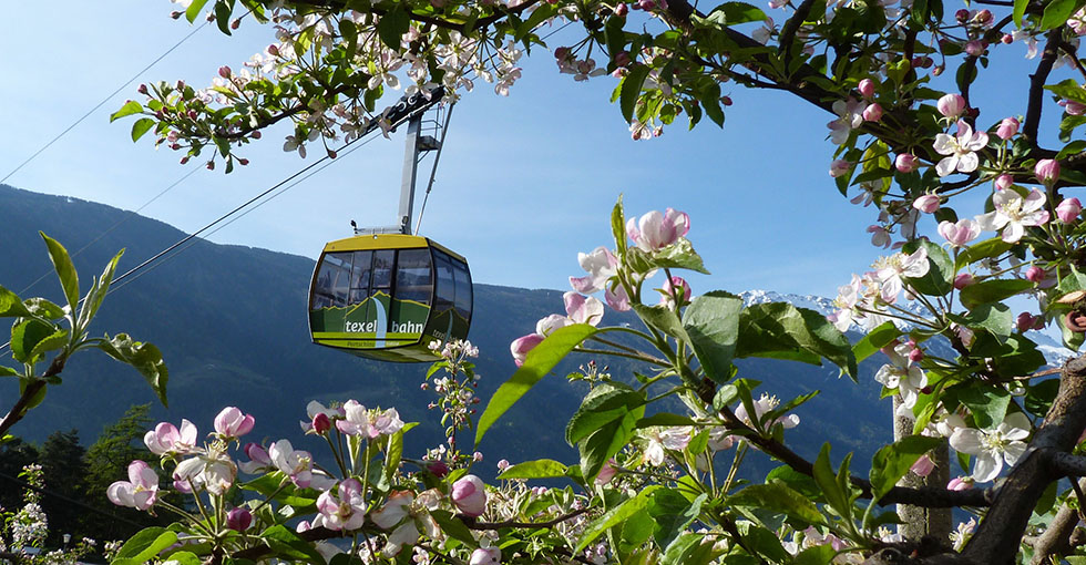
Q: camera to the apple blossom near <993, 445> distance pls
(Unit: inches) Leave out the unit.
A: 22.2
Q: camera to the green leaf near <532, 372> distance pls
(Unit: inches) Leave out the unit.
A: 20.6
Q: camera to the spot at <665, 237> distance pls
(Unit: inches) Leave out the unit.
A: 21.0
Q: camera to the spot at <491, 13> distance pls
(Unit: inches) Leave out the unit.
A: 26.1
Q: camera to the spot at <796, 318> distance pls
(Unit: inches) Leave out the unit.
A: 20.7
Q: camera to the spot at <333, 100> distance pls
(Unit: inches) Leave out the unit.
A: 28.4
